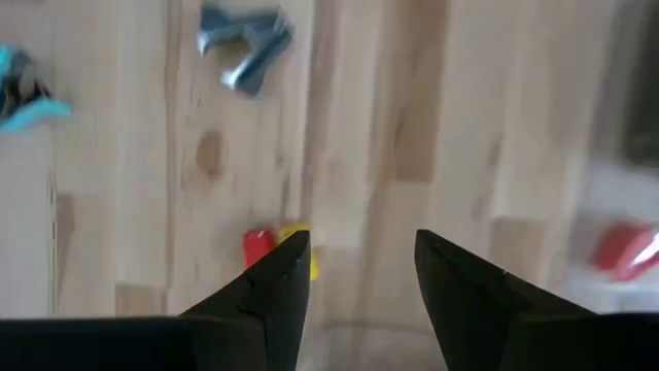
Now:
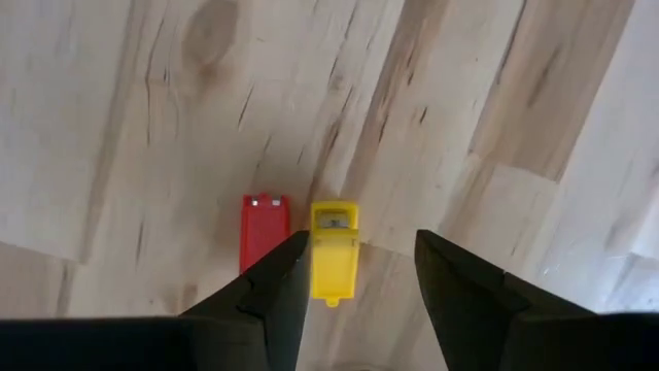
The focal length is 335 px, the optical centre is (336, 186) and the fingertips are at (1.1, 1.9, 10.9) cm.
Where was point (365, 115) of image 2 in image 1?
[300, 173]
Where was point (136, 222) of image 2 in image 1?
[192, 258]
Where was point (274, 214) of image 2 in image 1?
[259, 241]
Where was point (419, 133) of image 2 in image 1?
[334, 176]
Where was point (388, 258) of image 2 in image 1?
[337, 252]
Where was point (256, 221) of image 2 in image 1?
[252, 246]
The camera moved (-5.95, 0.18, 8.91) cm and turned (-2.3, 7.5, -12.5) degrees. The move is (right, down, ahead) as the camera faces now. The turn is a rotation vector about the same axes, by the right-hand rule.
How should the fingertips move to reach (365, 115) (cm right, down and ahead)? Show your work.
Same point in image 1: (300, 173)
Lens distortion: small
Corrected for the turn = (300, 173) rotated by (2.3, -7.5, 12.5) degrees = (260, 147)
Parallax in x = 260 - 365 = -105 px
Pixels from centre = 260 - 336 = -76 px
Depth = (focal length × move right - pixels from centre × move ahead) / parallax = (335 × (-5.95) - (-76) × 8.91) / (-105) = (-1993.25 - (-677.16)) / (-105) = -1316.09 / (-105) = 12.5 cm
Right of the camera = (x - centre x) × depth / focal length = (365 - 336) × 12.5 / 335 = 1.1 cm
Down from the camera = (y - centre y) × depth / focal length = (115 - 186) × 12.5 / 335 = -2.6 cm
Offset = (right, down, depth) - fingertips = (1.1, -2.6, 12.5) - (1.1, 1.9, 10.9) = (0.0, -4.5, 1.6) cm
Is that point where the fingertips would close? no
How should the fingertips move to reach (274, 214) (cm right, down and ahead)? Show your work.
Same point in image 1: (259, 241)
Lens distortion: small
Corrected for the turn = (259, 241) rotated by (2.3, -7.5, 12.5) degrees = (203, 206)
Parallax in x = 203 - 274 = -71 px
Pixels from centre = 203 - 336 = -133 px
Depth = (focal length × move right - pixels from centre × move ahead) / parallax = (335 × (-5.95) - (-133) × 8.91) / (-71) = (-1993.25 - (-1185.03)) / (-71) = -808.22 / (-71) = 11.4 cm
Right of the camera = (x - centre x) × depth / focal length = (274 - 336) × 11.4 / 335 = -2.1 cm
Down from the camera = (y - centre y) × depth / focal length = (214 - 186) × 11.4 / 335 = 1.0 cm
Offset = (right, down, depth) - fingertips = (-2.1, 1.0, 11.4) - (1.1, 1.9, 10.9) = (-3.2, -0.9, 0.5) cm
Is that point where the fingertips would close? maybe
